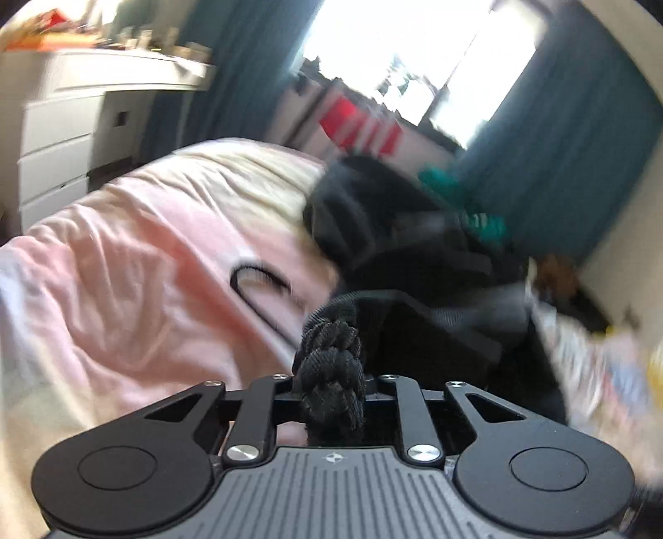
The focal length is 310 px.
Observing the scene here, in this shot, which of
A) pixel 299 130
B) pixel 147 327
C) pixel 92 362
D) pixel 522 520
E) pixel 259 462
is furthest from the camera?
pixel 299 130

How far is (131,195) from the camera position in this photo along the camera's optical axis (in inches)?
10.09

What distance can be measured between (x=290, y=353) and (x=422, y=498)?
18.2cm

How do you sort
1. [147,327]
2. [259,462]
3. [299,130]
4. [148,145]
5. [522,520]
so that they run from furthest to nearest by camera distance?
[148,145]
[299,130]
[147,327]
[259,462]
[522,520]

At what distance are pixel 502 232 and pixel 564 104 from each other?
1001mm

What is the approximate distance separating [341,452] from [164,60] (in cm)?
153.3

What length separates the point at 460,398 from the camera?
8.3cm

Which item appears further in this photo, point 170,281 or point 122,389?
point 170,281

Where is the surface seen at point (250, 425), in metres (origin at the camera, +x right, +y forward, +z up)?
(-0.022, 0.071, -0.034)

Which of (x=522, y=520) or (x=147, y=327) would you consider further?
(x=147, y=327)

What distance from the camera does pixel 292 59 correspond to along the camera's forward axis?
1.378 meters

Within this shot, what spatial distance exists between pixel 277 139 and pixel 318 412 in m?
1.903

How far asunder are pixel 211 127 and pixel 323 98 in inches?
40.05

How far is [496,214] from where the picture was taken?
5.512 feet

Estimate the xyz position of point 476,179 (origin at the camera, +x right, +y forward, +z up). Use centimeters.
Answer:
(81.2, 161.6, 65.6)

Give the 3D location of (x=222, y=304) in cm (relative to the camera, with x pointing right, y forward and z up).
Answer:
(-8.2, 21.1, -1.0)

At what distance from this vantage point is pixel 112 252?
18.5 cm

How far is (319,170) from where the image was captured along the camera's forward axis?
24.25 inches

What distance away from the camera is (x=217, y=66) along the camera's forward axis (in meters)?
1.400

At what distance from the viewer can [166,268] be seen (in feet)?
0.656

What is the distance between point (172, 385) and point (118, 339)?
0.047 meters

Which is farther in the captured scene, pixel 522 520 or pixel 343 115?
pixel 343 115

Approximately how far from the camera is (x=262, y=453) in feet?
0.198
